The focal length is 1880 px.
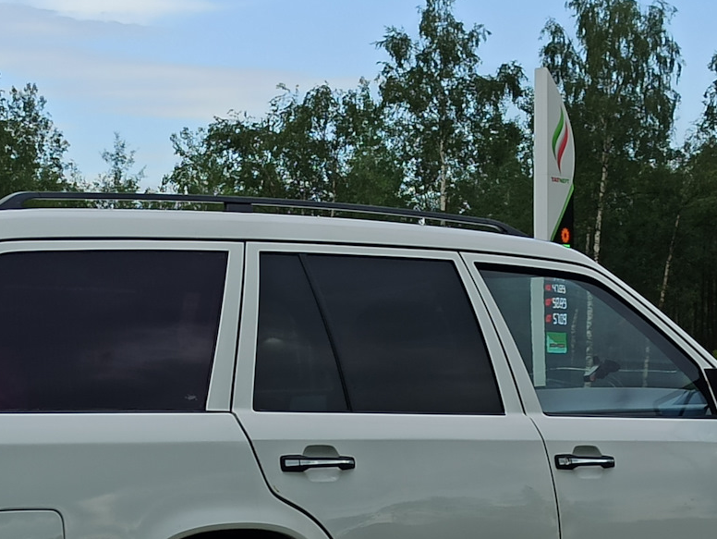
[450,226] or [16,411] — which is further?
[450,226]

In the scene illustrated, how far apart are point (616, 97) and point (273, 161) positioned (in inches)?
488

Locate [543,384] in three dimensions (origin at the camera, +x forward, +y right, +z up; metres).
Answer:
(6.21, 0.61, -0.38)

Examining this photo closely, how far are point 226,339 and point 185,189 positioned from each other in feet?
224

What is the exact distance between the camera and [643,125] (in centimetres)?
6307

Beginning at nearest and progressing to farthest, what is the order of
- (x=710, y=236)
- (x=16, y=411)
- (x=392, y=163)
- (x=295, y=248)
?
(x=16, y=411) → (x=295, y=248) → (x=392, y=163) → (x=710, y=236)

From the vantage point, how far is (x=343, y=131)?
67736mm

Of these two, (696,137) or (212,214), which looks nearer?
(212,214)

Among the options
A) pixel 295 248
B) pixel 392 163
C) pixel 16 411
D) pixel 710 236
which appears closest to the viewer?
pixel 16 411

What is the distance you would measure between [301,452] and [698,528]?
1.66 m

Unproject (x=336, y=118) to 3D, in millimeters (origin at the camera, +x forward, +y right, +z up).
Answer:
(67564, -789, 5339)

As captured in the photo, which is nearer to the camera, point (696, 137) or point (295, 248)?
point (295, 248)

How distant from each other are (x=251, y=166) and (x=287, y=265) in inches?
2432

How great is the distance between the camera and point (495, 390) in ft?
19.8

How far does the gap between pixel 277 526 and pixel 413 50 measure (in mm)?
57689

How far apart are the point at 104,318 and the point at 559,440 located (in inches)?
64.2

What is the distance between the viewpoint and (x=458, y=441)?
18.8ft

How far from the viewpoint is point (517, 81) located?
203 ft

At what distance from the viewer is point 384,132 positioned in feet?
205

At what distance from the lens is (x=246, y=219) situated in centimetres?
570

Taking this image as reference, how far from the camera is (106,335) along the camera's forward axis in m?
5.18

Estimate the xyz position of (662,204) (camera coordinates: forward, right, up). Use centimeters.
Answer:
(6890, 1091, 230)

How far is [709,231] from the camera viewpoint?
7254cm
